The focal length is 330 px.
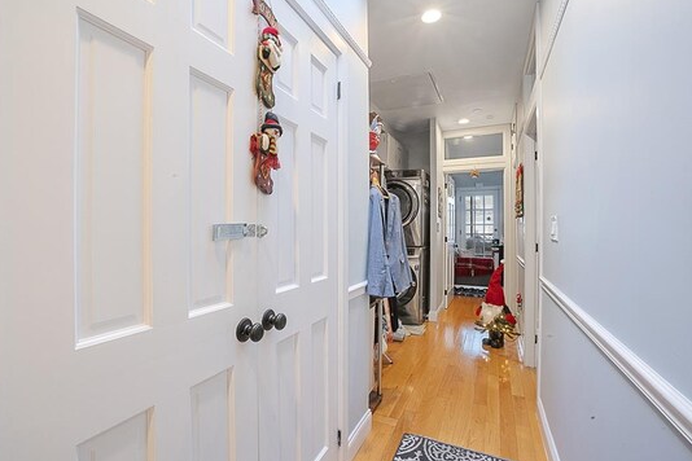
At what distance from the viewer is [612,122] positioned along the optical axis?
0.98m

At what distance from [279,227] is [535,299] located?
252 centimetres

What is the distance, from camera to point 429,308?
174 inches

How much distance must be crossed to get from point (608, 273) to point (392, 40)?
7.75 ft

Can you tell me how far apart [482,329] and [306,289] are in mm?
3300

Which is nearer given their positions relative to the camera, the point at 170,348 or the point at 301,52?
the point at 170,348

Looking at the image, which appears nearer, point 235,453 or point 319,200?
point 235,453

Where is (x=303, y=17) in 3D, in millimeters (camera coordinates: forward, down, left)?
(1313, -848, 170)

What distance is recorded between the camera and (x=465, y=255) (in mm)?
7167

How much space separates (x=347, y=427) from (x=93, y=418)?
136cm

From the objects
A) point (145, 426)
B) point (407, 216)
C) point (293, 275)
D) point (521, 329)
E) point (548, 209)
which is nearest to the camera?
point (145, 426)

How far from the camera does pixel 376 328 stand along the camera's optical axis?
245 centimetres

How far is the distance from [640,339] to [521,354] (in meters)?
2.66

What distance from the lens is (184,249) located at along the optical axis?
812 mm

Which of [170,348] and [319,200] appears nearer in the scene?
[170,348]

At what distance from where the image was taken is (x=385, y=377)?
2.81 meters

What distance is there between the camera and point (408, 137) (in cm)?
525

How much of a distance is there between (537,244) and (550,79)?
4.09ft

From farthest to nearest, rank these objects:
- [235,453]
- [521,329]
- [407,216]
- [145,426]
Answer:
[407,216]
[521,329]
[235,453]
[145,426]

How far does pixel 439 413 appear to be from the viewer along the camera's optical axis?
2.23 m

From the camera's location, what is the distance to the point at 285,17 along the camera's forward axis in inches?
47.5

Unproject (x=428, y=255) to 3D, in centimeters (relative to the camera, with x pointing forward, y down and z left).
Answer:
(447, 33, -109)

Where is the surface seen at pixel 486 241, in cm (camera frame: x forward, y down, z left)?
(804, 26, -334)
